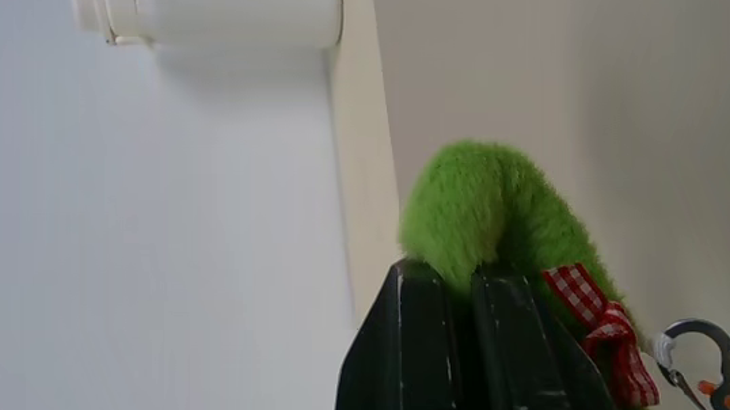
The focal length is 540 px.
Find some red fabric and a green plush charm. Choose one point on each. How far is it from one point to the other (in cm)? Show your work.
Red fabric: pixel (605, 317), depth ≈ 9.3 cm
Green plush charm: pixel (485, 207), depth ≈ 9.3 cm
Offset across the image ≈ 2.9 cm
Depth offset = 9.3 - 9.3 = 0.0 cm
Total distance = √(offset across the image² + depth offset²) = √(2.9² + 0.0²) = 2.9 cm
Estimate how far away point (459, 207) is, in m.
0.09
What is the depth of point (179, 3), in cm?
45.4
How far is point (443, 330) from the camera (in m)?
0.07
